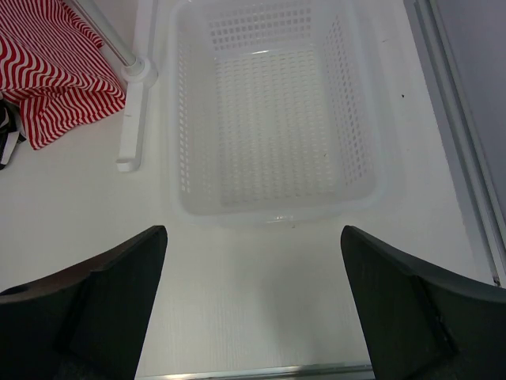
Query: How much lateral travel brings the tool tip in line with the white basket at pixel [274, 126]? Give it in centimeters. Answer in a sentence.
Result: The side-to-side move that centers the gripper on the white basket at pixel [274, 126] is 3 centimeters to the right.
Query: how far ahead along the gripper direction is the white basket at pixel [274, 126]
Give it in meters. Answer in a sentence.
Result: The axial distance from the jaws to the white basket at pixel [274, 126] is 0.32 meters.
